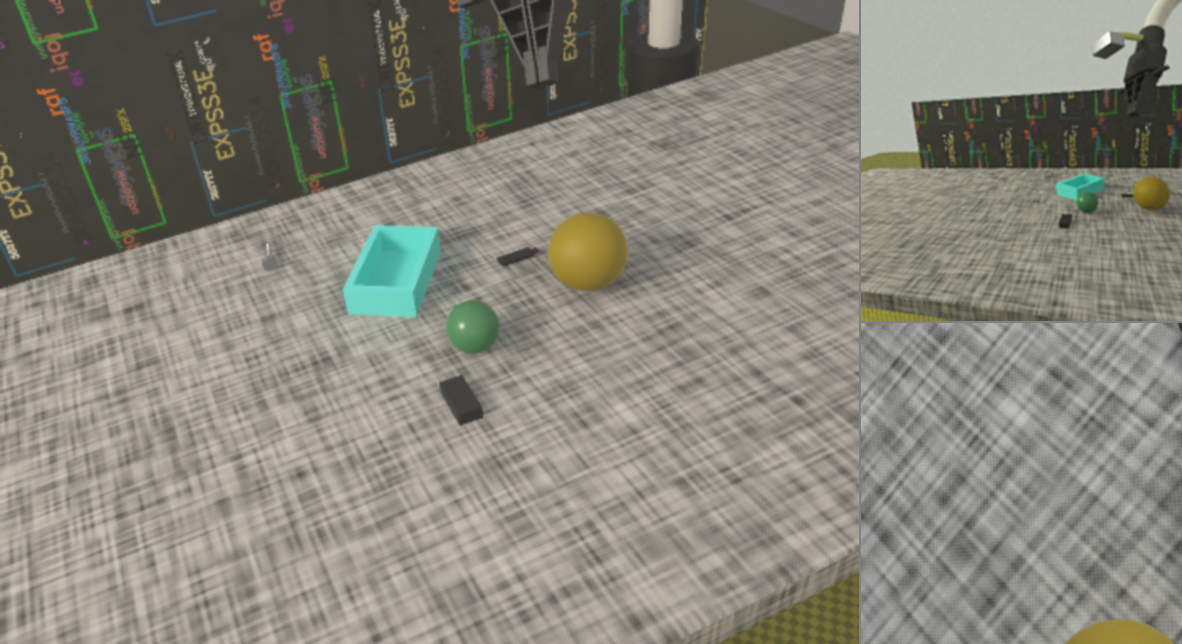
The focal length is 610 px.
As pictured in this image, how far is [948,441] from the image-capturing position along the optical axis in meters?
0.36

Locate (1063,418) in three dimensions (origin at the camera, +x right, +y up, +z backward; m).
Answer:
(0.024, 0.036, -0.335)

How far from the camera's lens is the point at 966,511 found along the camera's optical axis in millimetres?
350

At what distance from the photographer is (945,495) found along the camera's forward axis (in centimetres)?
35.7

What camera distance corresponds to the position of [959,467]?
356mm

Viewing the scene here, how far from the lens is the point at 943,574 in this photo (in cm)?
34.9

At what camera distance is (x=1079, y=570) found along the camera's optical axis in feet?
1.04

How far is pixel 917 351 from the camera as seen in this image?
382 millimetres

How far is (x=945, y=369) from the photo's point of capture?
0.37m

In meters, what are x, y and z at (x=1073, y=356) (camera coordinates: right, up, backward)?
(0.029, 0.072, -0.339)

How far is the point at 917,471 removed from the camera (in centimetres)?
36.7
